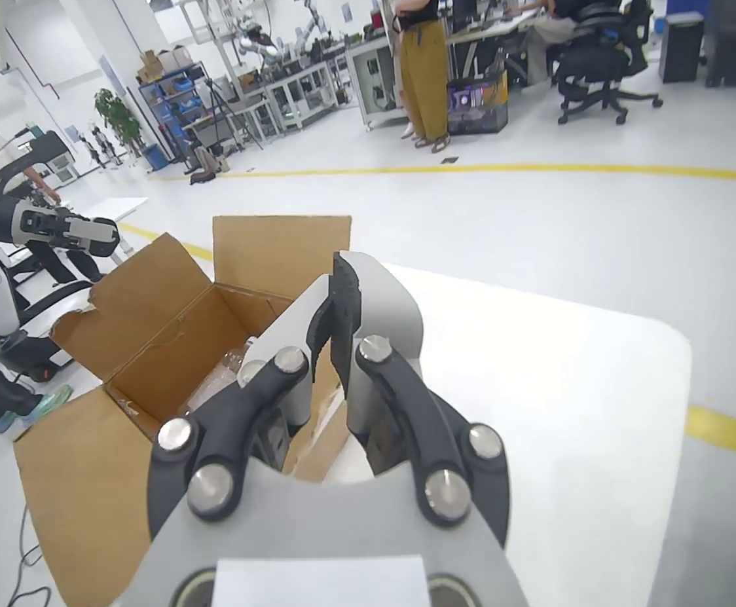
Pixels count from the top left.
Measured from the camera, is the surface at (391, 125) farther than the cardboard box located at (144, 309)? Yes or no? Yes
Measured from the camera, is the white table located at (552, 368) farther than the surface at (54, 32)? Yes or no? No
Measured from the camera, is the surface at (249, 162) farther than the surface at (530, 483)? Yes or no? Yes
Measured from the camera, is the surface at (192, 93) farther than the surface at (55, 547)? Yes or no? Yes
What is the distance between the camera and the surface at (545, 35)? Approximately 8.6 ft
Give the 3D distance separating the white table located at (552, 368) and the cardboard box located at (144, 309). Approximately 2.0 ft
